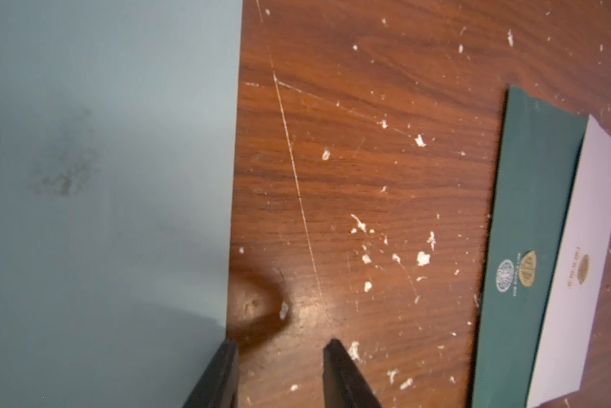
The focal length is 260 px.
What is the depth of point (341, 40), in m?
0.103
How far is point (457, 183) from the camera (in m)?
0.142
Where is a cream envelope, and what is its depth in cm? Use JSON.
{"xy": [580, 262], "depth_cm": 21.7}
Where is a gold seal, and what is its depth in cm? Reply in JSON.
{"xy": [527, 269], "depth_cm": 18.2}
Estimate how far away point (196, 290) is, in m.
0.085
